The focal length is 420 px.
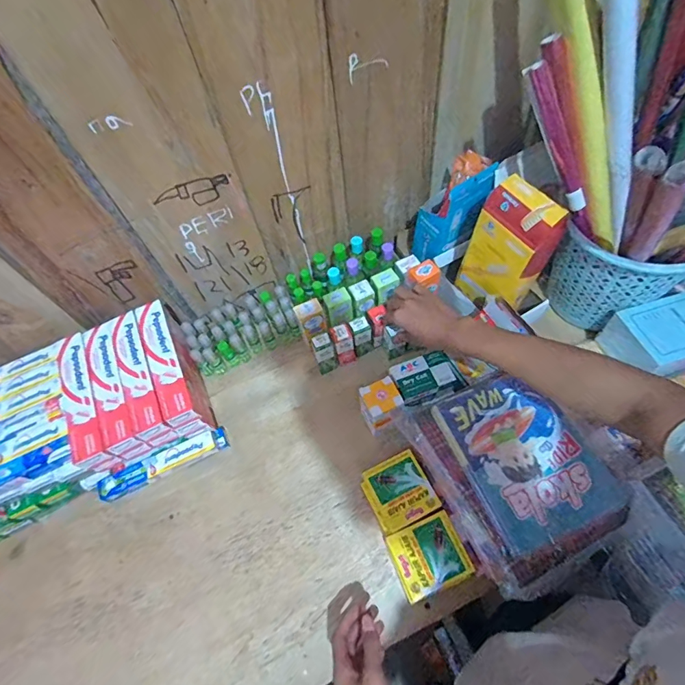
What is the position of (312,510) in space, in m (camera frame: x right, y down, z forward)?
(-0.048, 0.267, 0.668)

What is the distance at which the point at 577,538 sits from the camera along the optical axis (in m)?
0.512

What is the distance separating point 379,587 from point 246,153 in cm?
67.5

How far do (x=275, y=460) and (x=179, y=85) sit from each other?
0.559 metres

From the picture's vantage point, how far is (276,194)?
2.376 ft

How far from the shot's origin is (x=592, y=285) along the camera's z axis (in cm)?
67.7

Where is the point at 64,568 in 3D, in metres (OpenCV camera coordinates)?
(-0.432, 0.350, 0.653)

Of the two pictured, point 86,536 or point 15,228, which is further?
point 86,536

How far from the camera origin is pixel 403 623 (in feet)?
1.913

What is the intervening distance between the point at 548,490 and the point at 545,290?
414mm

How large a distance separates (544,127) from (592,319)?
13.96 inches

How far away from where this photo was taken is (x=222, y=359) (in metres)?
0.789

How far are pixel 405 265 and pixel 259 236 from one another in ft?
0.882

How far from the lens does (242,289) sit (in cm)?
84.2

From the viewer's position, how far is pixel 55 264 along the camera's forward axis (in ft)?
2.129

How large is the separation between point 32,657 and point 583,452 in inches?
32.58

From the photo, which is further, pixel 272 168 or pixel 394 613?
pixel 272 168

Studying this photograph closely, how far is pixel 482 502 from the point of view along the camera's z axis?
1.785 ft

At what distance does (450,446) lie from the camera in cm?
59.1

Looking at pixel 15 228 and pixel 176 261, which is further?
pixel 176 261

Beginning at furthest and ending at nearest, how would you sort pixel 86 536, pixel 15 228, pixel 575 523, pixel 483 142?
pixel 483 142
pixel 86 536
pixel 15 228
pixel 575 523

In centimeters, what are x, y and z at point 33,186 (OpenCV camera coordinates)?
(-40.4, -20.3, 54.9)

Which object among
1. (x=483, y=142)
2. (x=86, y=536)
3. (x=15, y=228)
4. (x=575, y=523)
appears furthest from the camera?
(x=483, y=142)
